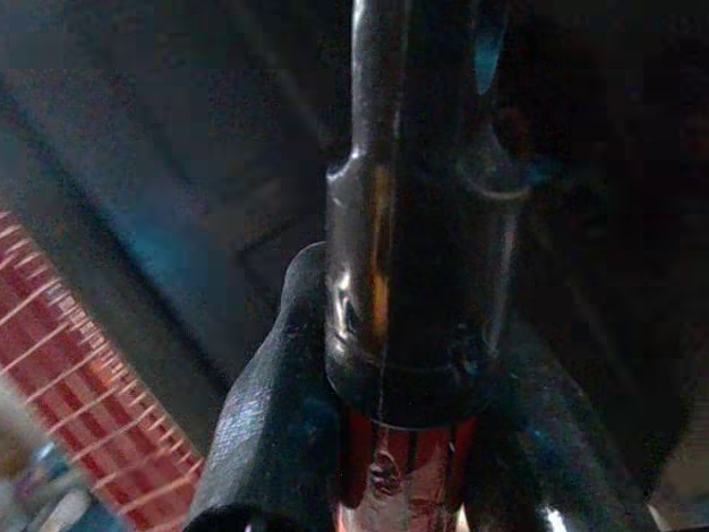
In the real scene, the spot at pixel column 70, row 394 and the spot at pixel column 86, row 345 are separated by 6.8cm, point to point.
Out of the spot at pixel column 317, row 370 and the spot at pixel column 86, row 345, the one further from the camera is the spot at pixel column 86, row 345.
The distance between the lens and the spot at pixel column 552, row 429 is 5.7cm.
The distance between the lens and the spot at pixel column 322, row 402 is 6.0cm.
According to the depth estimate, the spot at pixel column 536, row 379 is 6.2cm from the camera.
